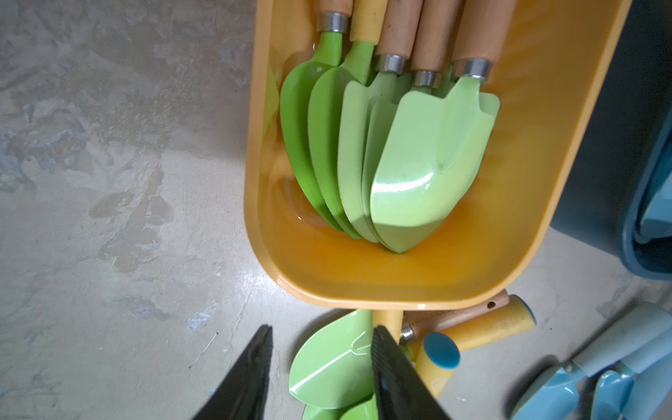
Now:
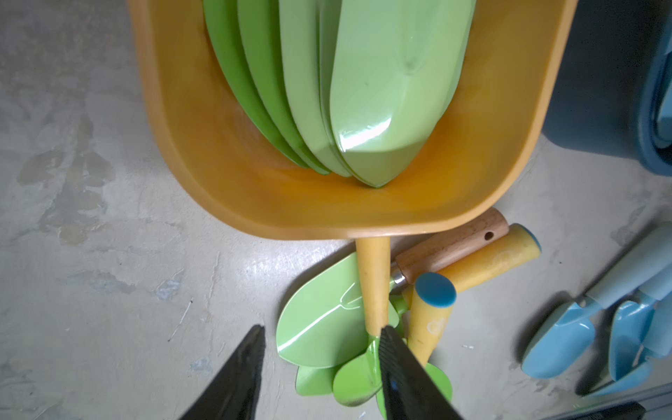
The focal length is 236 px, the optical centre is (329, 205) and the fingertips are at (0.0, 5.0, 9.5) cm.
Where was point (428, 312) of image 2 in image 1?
[433, 370]
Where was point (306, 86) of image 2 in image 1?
[352, 169]
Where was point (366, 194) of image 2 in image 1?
[389, 258]
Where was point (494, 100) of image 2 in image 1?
[506, 200]
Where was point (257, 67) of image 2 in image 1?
[315, 147]
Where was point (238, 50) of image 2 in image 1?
[301, 133]
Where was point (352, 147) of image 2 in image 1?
[383, 221]
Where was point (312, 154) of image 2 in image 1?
[348, 222]
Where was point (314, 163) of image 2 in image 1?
[348, 229]
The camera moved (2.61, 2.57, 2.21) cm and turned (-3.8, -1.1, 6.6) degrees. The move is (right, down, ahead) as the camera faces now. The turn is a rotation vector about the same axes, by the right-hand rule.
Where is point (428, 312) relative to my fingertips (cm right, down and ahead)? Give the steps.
Match in image 1: (433, 370)
Lens distortion: small, but non-square pixels can throw off triangulation
Depth ≈ 15.2 cm
Right of the camera ≈ 6.4 cm
Down from the camera ≈ 6.5 cm
From the fingertips = (right, down, depth) - fingertips = (6.4, 6.5, 15.2) - (0.0, 5.0, 9.5) = (6.4, 1.5, 5.7) cm
Between the fingers? no
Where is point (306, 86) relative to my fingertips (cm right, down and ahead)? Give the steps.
Match in image 1: (352, 169)
Lens distortion: small
Without the rotation = (352, 169) rotated by (3.8, 1.1, -6.6) degrees = (352, 150)
Shift in y = 150 - 86 = 64 px
Pixels from centre = 150 - 205 = -55 px
Depth = (focal length * move down - pixels from centre * move ahead) / shift = (236 * 2.57 - (-55) * 2.21) / 64 = (606.52 - (-121.55)) / 64 = 728.07 / 64 = 11.4 cm
Right of the camera ≈ -1.1 cm
Down from the camera ≈ -5.4 cm
From the fingertips = (right, down, depth) - fingertips = (-1.1, -5.4, 11.4) - (0.0, 5.0, 9.5) = (-1.1, -10.4, 1.9) cm
Between the fingers? no
